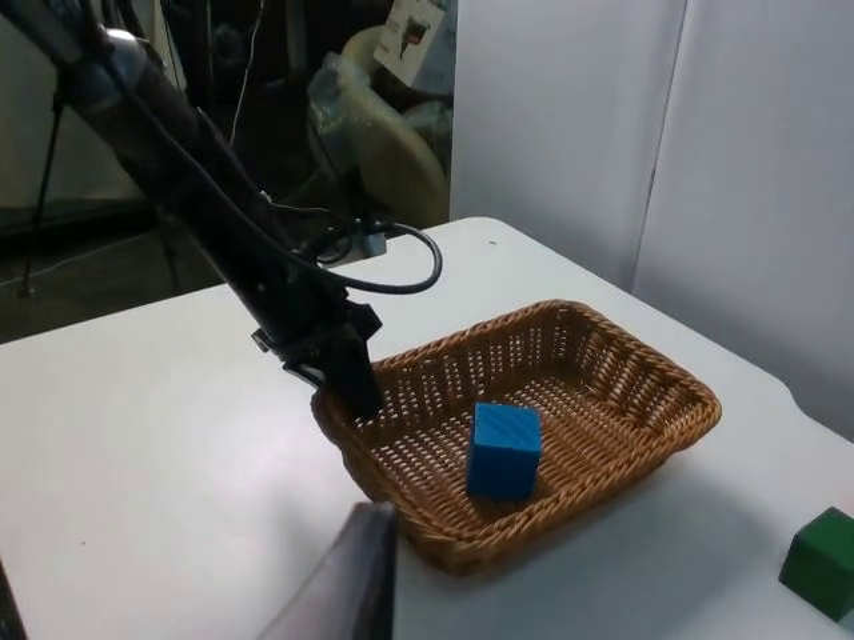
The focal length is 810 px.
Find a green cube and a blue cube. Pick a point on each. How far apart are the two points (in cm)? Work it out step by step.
Green cube: at (825, 563), depth ≈ 57.6 cm
Blue cube: at (505, 451), depth ≈ 61.6 cm
Difference across the image ≈ 23.2 cm
Depth difference = 61.6 - 57.6 = 4.0 cm
Straight-line distance = sqrt(difference across the image^2 + depth difference^2) = sqrt(23.2^2 + 4.0^2) = 23.5 cm
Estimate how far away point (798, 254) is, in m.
0.850
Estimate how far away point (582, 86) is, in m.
1.038
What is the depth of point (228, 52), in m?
2.487
